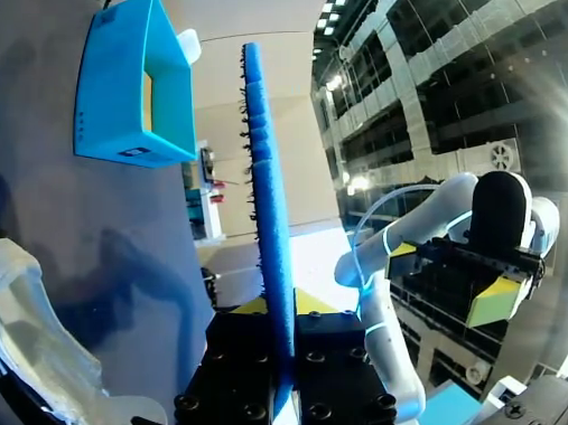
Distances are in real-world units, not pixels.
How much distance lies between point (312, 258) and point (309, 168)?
37.73 inches

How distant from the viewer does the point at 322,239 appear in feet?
7.18

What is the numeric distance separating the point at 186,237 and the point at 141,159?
1.561 ft

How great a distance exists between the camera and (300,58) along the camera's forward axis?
7.147ft

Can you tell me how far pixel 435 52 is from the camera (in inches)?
107.41

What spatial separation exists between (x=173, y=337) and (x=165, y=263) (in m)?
0.21

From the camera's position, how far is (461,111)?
2.84 m

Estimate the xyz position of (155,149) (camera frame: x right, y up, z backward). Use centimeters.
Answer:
(-24.5, 11.6, -39.0)

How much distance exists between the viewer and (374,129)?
16.728 feet

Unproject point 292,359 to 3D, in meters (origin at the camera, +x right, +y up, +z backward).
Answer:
(0.003, -0.050, -0.068)

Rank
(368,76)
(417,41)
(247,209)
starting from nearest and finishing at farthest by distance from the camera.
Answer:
(247,209), (417,41), (368,76)

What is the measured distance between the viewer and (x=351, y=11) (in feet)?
13.04

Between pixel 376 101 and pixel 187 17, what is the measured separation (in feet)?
14.84

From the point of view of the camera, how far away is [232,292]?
6.795ft

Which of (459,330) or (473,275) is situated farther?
(459,330)

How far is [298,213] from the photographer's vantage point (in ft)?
7.81

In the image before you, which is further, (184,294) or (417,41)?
(417,41)

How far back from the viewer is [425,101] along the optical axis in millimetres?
3539

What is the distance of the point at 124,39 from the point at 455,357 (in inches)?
241.09

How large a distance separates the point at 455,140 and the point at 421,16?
2.43m

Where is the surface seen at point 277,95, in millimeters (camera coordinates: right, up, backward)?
(-82, 1339, -2486)

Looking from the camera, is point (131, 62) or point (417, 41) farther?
point (417, 41)

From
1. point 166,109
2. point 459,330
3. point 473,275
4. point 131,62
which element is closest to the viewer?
point 473,275
